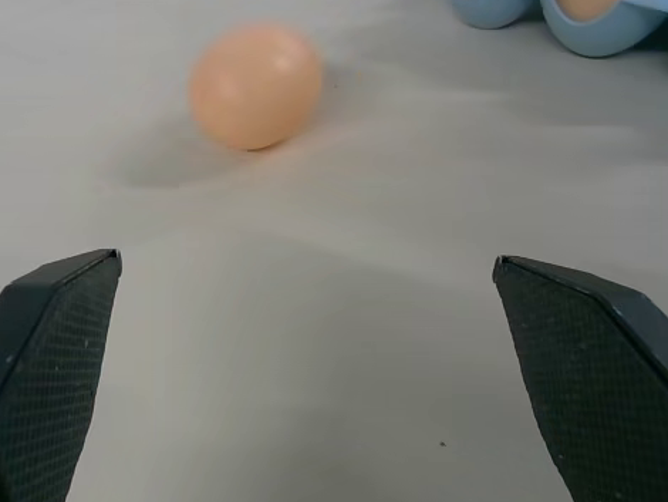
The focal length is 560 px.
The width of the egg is 4.6cm.
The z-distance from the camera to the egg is 18.2cm.
